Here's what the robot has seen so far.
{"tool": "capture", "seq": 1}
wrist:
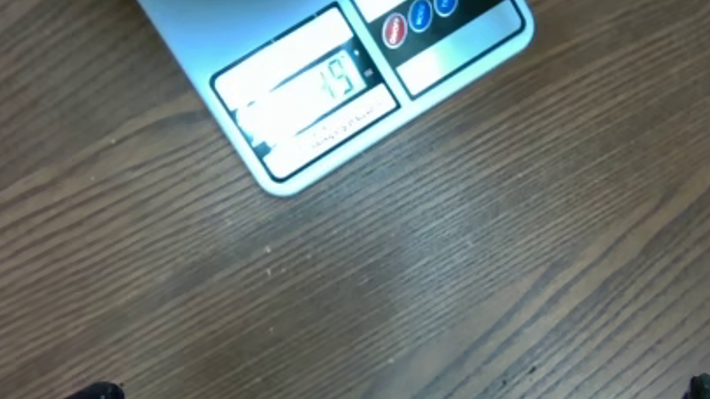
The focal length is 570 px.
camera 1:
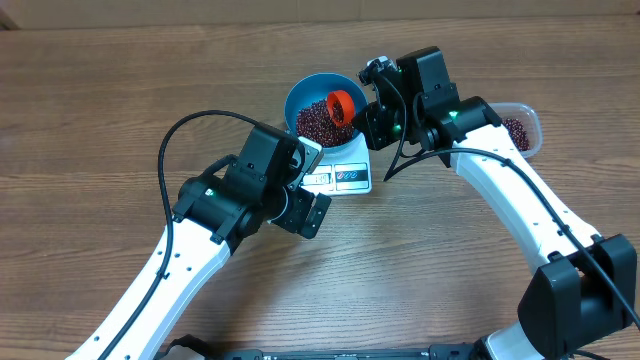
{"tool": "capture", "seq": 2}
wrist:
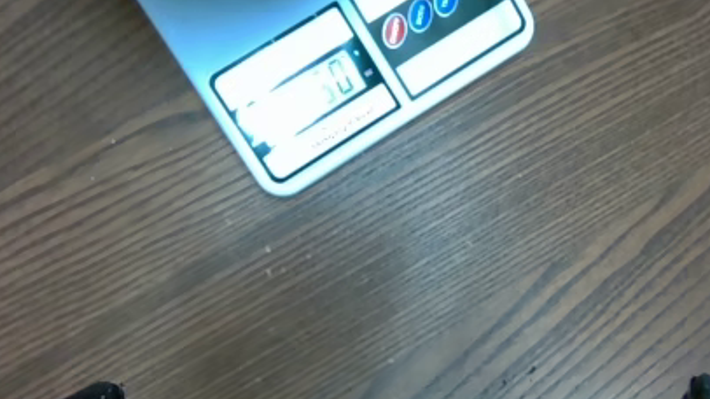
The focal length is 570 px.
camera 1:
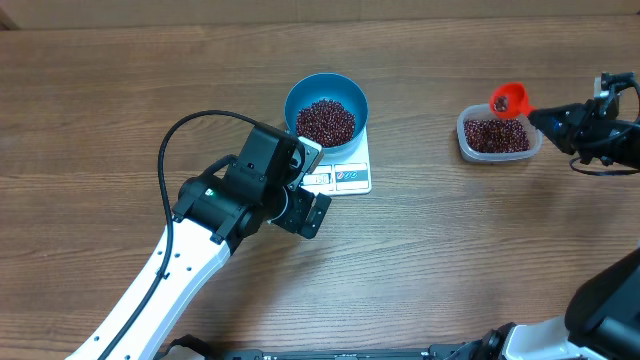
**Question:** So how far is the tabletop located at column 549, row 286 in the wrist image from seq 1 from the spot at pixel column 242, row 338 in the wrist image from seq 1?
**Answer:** About 153 mm

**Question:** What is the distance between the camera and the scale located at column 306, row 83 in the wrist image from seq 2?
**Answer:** About 262 mm

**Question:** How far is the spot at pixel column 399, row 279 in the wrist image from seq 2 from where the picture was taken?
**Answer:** About 277 mm

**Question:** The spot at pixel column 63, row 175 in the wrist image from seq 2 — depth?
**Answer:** About 276 mm

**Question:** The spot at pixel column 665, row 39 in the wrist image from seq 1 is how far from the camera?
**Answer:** About 285 mm

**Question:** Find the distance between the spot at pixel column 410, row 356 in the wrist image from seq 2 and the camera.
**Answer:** About 275 mm

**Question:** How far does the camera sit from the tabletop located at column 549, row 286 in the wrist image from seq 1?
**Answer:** About 278 mm

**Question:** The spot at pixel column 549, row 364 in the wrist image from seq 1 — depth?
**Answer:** About 276 mm

